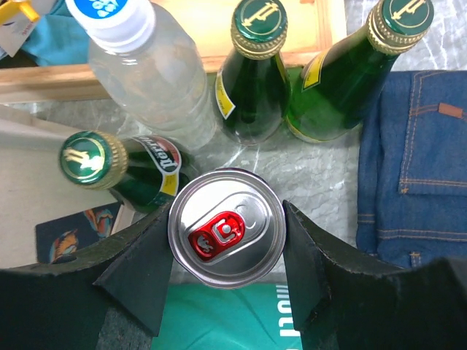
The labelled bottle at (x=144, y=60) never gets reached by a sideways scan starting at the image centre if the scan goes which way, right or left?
right
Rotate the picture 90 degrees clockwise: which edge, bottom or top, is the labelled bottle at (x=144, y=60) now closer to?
top
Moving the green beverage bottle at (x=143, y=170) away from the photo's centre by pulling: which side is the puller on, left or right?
left
